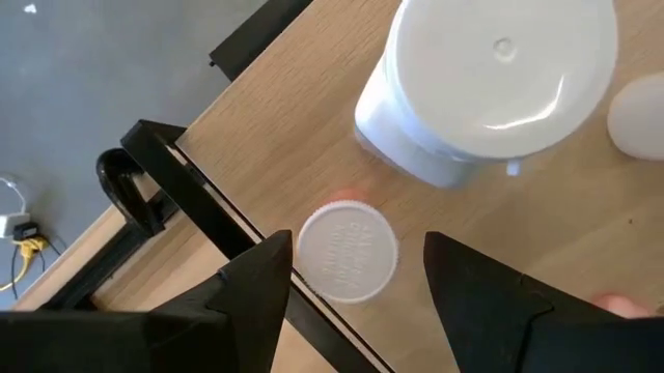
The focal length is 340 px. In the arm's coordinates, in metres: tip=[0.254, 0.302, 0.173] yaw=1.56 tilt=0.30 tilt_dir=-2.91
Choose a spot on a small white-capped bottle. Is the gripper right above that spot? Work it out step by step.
Small white-capped bottle: pixel (348, 252)
Where the gripper would land: (365, 247)
Error right in the picture ≈ -0.006 m
Error up in the picture ≈ 0.002 m
Picture right, in the arm's axes = (cos(yaw), sin(yaw)) = (cos(1.56), sin(1.56)) = (0.011, 1.000)
Picture up, in the arm's axes = (-sin(yaw), cos(yaw)) = (-1.000, 0.011)
Move = error right * picture right + error up * picture up = -0.006 * (0.011, 1.000) + 0.002 * (-1.000, 0.011) = (-0.002, -0.006) m
Goal = tip + move = (0.254, 0.302) + (-0.002, -0.006) = (0.252, 0.296) m
Length of the move = sqrt((-0.002)^2 + (-0.006)^2) = 0.006 m
Lined up (within 0.02 m)? 0.006 < 0.02, so yes
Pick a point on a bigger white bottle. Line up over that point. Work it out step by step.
Bigger white bottle: pixel (488, 88)
Where the gripper would land: (365, 247)
Error right in the picture ≈ 0.021 m
Error up in the picture ≈ 0.040 m
Picture right, in the arm's axes = (cos(yaw), sin(yaw)) = (cos(1.56), sin(1.56)) = (0.011, 1.000)
Picture up, in the arm's axes = (-sin(yaw), cos(yaw)) = (-1.000, 0.011)
Move = error right * picture right + error up * picture up = 0.021 * (0.011, 1.000) + 0.040 * (-1.000, 0.011) = (-0.040, 0.021) m
Goal = tip + move = (0.254, 0.302) + (-0.040, 0.021) = (0.214, 0.323) m
Length of the move = sqrt((-0.040)^2 + 0.021^2) = 0.045 m
Lined up to begin with (within 0.02 m)? 0.045 >= 0.02, so no
